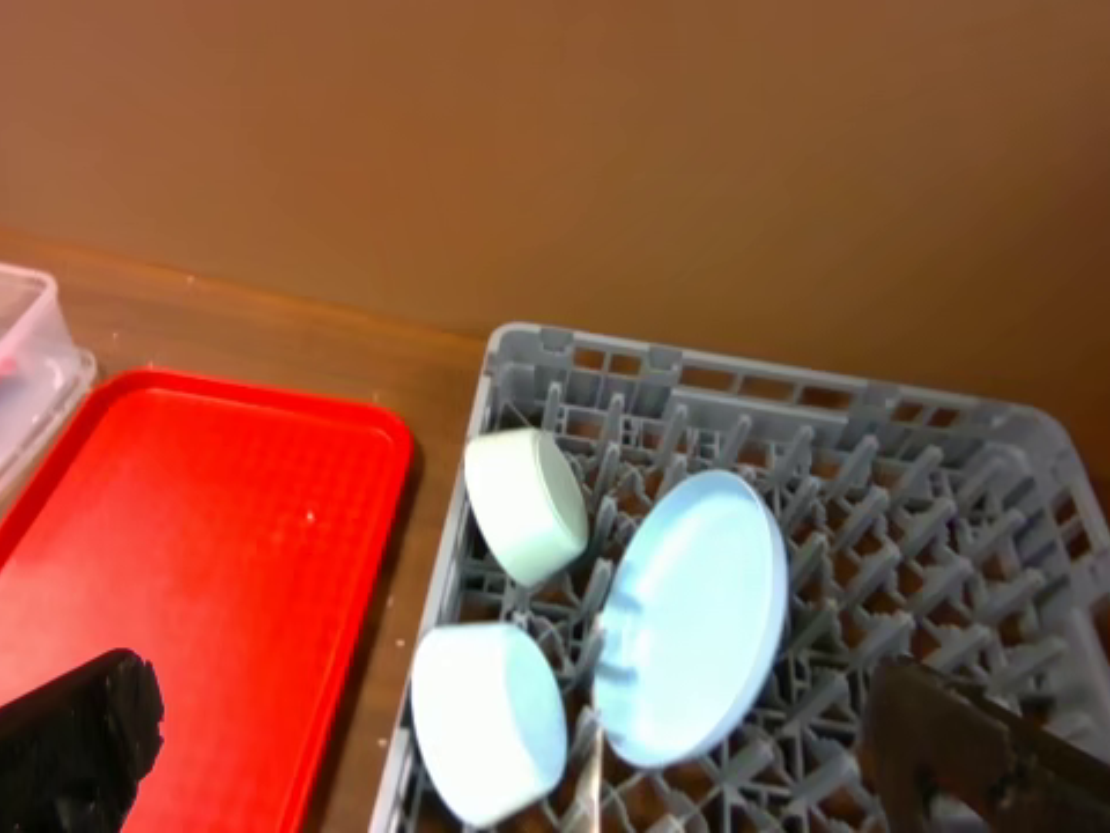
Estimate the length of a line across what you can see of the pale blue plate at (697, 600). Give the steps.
True span ≈ 18.3 cm
Edges: (641, 767), (742, 482)
Span in pixels = √((742 − 641)² + (767 − 482)²) = 302 px
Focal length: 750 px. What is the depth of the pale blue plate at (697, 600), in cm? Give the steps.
Depth = focal length × true span / span in pixels = 750 × 18.3 / 302 = 45.4 cm
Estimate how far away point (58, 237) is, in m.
0.820
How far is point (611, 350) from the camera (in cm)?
65.6
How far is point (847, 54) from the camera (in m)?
0.505
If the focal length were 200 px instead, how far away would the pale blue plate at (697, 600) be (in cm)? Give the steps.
Depth = focal length × true span / span in pixels = 200 × 18.3 / 302 = 12.1 cm
